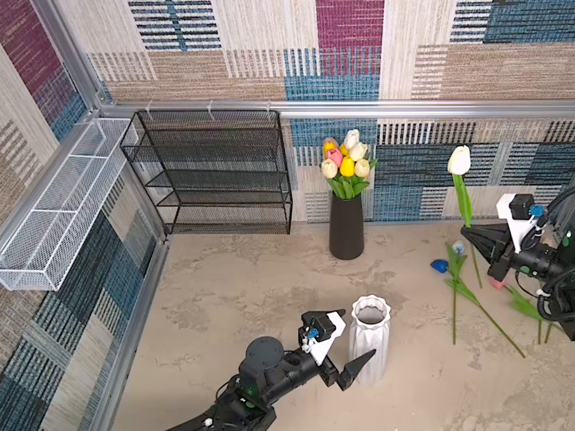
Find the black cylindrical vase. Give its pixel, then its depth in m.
(347, 217), 1.080 m
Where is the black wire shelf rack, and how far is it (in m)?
(243, 185), 1.172 m
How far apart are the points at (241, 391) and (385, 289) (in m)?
0.514
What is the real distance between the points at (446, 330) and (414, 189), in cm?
42.9
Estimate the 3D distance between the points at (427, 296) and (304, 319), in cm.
42.3
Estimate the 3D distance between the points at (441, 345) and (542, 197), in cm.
58.7
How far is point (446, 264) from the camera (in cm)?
111.6
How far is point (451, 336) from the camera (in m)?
1.009
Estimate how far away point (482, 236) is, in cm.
71.0
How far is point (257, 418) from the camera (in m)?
0.629
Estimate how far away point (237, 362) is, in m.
0.613
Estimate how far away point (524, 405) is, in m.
0.899
